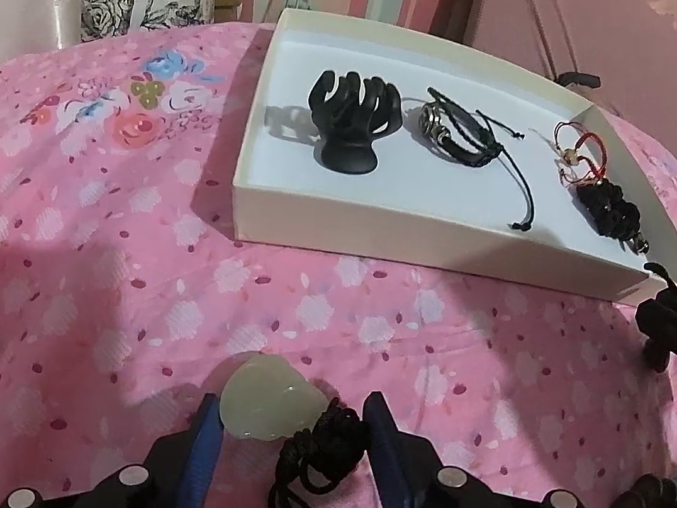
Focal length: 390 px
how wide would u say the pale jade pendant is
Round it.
Around 3 centimetres

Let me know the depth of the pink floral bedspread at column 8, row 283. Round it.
Around 14 centimetres

